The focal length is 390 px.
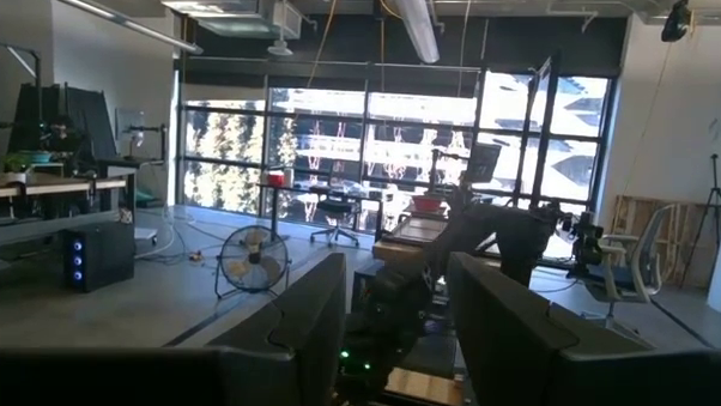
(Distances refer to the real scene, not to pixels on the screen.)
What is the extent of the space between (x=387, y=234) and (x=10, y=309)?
8.222 feet

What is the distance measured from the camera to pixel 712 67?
11.772 ft

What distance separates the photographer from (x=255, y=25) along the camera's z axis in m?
4.543

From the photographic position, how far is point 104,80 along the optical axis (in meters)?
4.451

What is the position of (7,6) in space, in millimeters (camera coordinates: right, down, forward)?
(-3363, -1875, 3739)

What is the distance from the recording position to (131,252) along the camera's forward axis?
127.59 inches

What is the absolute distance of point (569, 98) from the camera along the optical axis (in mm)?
4253

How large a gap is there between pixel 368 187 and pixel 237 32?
2.481 meters

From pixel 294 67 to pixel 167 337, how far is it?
11.326 ft

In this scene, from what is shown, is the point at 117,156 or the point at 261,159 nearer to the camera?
the point at 117,156

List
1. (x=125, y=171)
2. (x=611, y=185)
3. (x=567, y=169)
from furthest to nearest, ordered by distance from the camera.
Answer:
(x=567, y=169)
(x=611, y=185)
(x=125, y=171)

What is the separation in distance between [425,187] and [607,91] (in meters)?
2.207

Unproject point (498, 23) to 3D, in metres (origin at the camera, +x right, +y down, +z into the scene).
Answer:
(1.534, -1.990, 4.238)

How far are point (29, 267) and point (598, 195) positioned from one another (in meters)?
5.178

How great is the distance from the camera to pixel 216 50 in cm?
500.1

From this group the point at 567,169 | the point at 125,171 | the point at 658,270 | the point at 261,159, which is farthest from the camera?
the point at 261,159

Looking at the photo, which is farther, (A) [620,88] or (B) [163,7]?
(B) [163,7]

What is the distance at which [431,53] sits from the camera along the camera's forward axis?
4086 millimetres

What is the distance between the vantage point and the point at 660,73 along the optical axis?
3.738 metres

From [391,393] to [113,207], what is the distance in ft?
11.079

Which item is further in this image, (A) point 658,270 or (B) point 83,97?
(B) point 83,97

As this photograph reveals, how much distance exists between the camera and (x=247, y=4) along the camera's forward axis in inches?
158.46

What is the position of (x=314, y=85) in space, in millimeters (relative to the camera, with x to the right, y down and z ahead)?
(-558, -1426, 4721)
